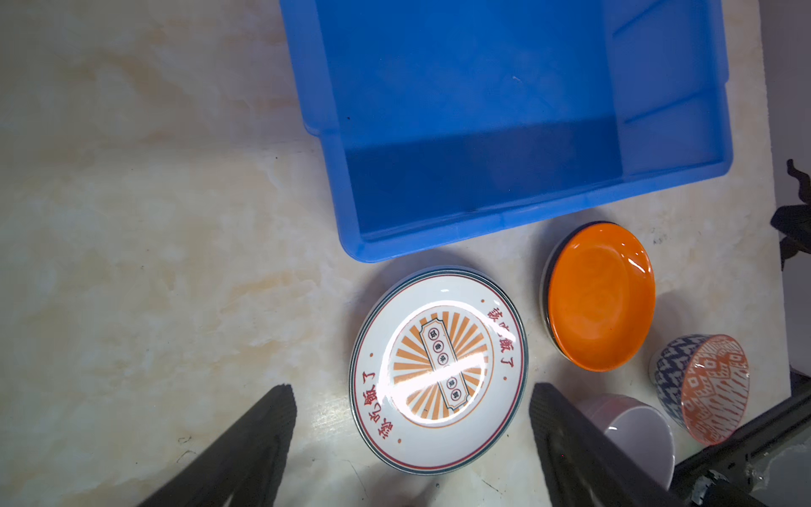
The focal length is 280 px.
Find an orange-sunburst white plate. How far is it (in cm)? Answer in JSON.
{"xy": [437, 370], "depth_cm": 28.9}
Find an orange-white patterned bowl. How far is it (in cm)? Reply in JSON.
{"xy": [708, 404], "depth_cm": 36.0}
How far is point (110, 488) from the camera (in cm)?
21.5
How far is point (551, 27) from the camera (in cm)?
31.5
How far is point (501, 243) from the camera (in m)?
0.31
